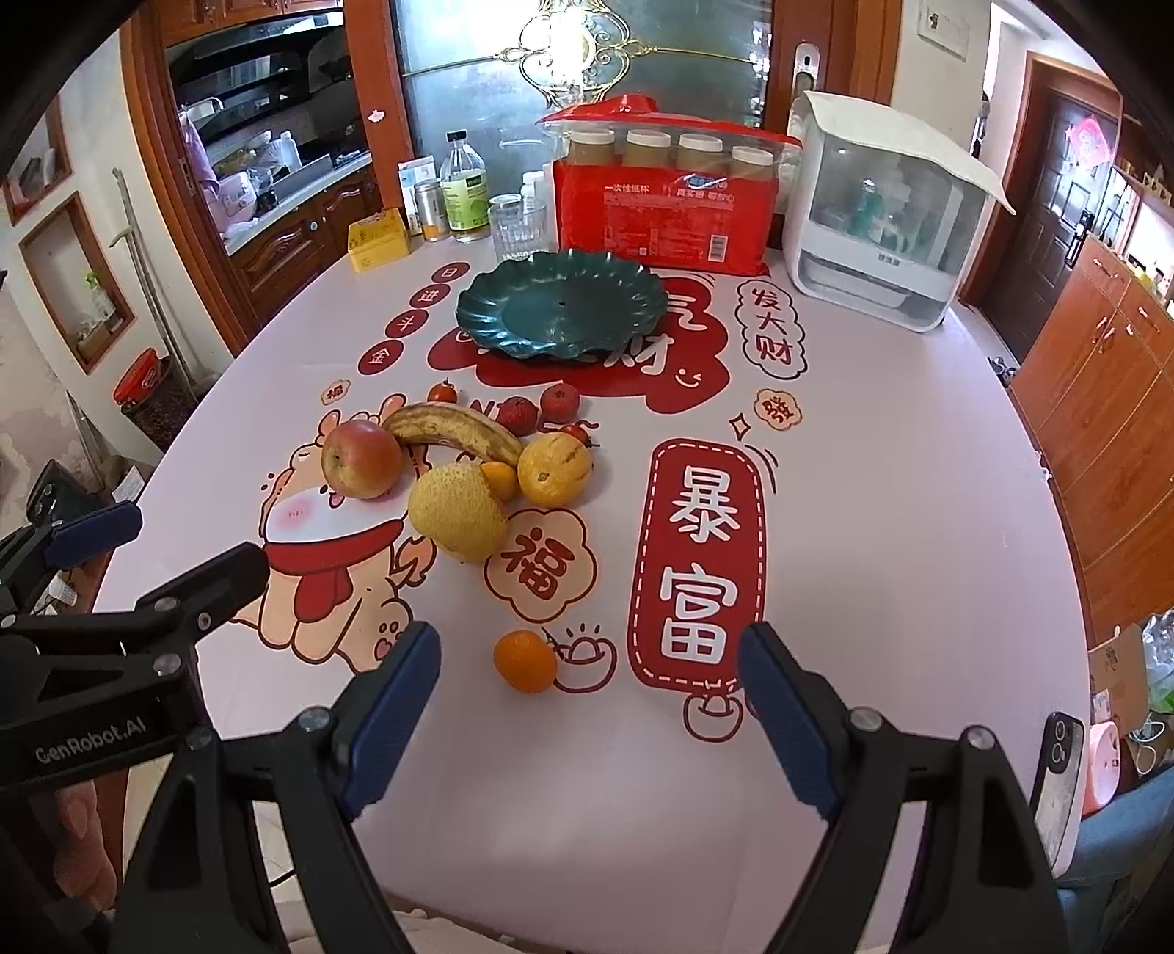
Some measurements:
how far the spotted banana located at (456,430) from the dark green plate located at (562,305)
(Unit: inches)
9.2 in
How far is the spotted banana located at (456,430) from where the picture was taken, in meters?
0.350 m
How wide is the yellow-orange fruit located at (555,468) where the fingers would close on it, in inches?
2.1 in
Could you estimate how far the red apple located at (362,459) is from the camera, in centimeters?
31.2 cm
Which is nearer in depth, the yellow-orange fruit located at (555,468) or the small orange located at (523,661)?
the small orange
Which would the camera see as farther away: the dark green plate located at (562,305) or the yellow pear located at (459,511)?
the dark green plate
